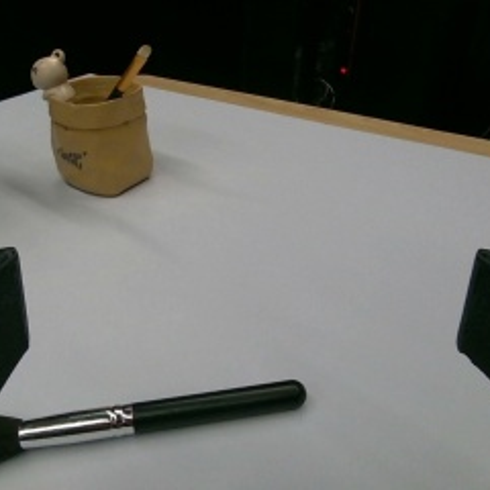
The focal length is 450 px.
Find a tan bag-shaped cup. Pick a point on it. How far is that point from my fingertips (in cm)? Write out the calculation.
Where the fingertips would meet: at (236, 270), depth ≈ 11.2 cm
Tan bag-shaped cup: at (101, 145), depth ≈ 33.4 cm
Ahead = object depth - fingertip depth = 33.4 - 11.2 = 22.2 cm
Right of the fingertips ≈ -8.4 cm
Down from the fingertips ≈ -8.1 cm
Distance = sqrt(ahead^2 + right^2 + down^2) = sqrt(22.2^2 + (-8.4)^2 + (-8.1)^2) = 25.1 cm
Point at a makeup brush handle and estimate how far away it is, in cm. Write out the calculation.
Pixel: (233, 403)
Edges: (132, 419), (304, 393)
Size in the image = sqrt((304 - 132)^2 + (419 - 393)^2) = 174 px
Actual size ≈ 7.2 cm
Depth = focal length * actual size / size in the image = 450 * 7.2 / 174 = 18.6 cm
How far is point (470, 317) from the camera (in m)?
0.088
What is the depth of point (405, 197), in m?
0.332
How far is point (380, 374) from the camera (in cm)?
20.3
